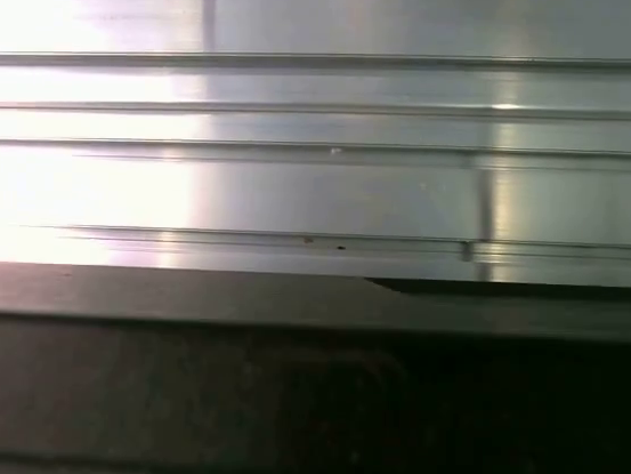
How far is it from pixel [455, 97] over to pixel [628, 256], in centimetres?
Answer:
Looks like 11.2 centimetres.
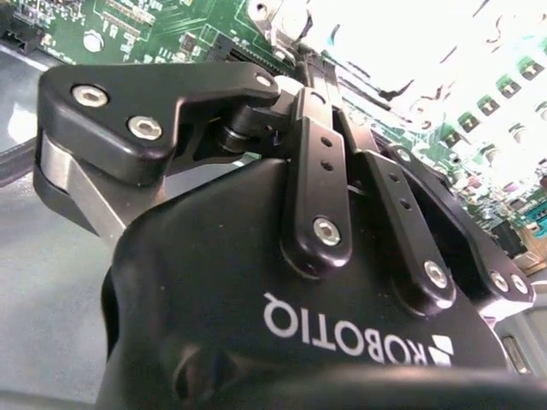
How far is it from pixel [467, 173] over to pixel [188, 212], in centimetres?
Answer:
Looks like 17.5 centimetres.
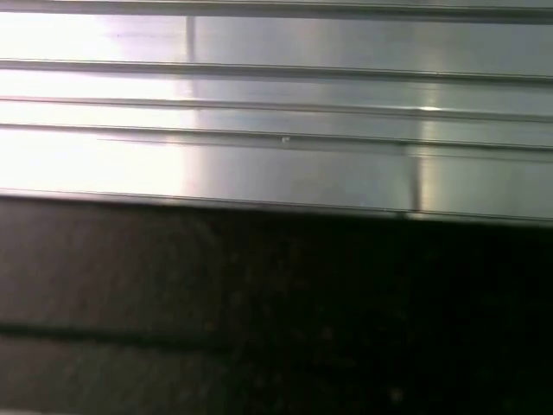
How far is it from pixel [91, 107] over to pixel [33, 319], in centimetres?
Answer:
Looks like 12.7 centimetres.
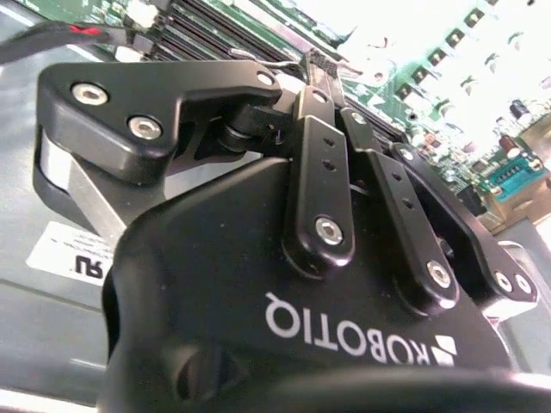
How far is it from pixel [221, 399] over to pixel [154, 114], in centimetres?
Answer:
Looks like 5.6 centimetres.
